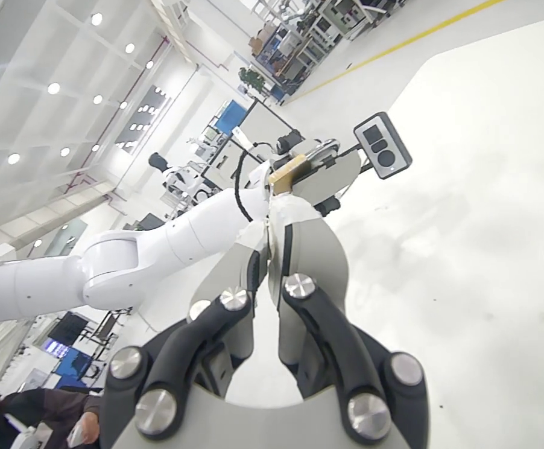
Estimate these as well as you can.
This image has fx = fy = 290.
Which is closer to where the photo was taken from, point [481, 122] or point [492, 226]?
point [492, 226]

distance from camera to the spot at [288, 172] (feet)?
0.7

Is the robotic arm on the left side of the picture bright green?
No, the robotic arm on the left is white.

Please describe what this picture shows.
The picture shows a tilted view past a two-fingered gripper into a bright, spacious workshop or laboratory, with a white robotic arm on the left, a pale surface on the right, and equipment in the background.

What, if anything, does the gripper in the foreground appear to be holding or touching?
Apparently nothing

